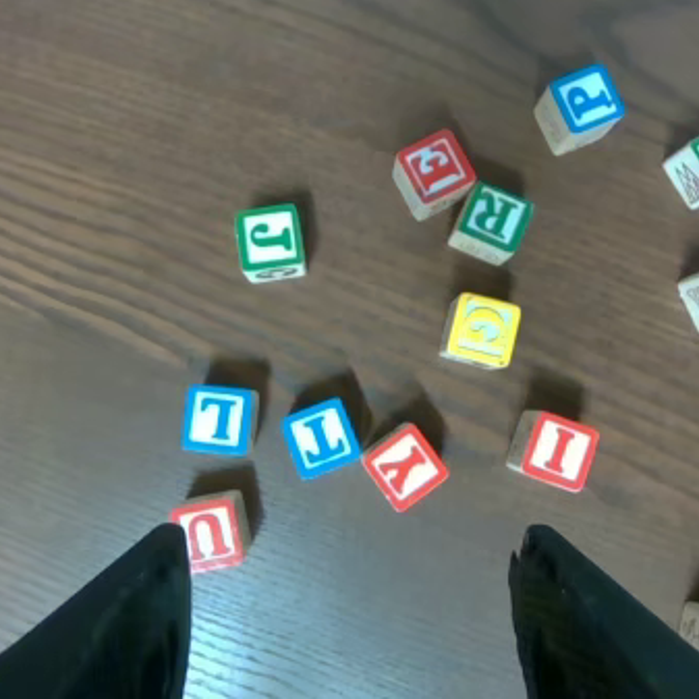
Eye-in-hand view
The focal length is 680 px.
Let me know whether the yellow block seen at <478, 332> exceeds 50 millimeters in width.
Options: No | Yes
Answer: No
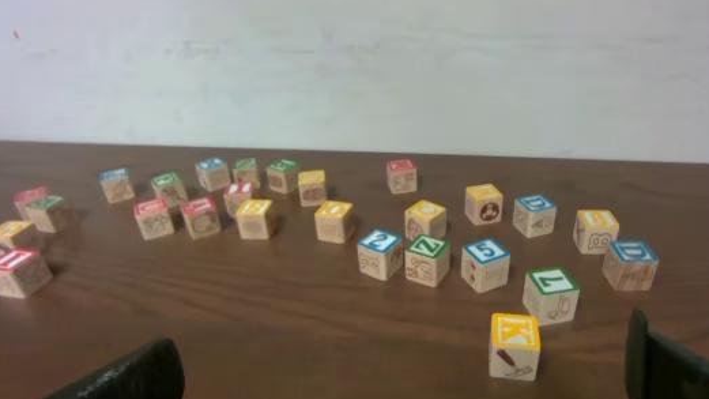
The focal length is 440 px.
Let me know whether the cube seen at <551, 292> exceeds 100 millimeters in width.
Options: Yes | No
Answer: No
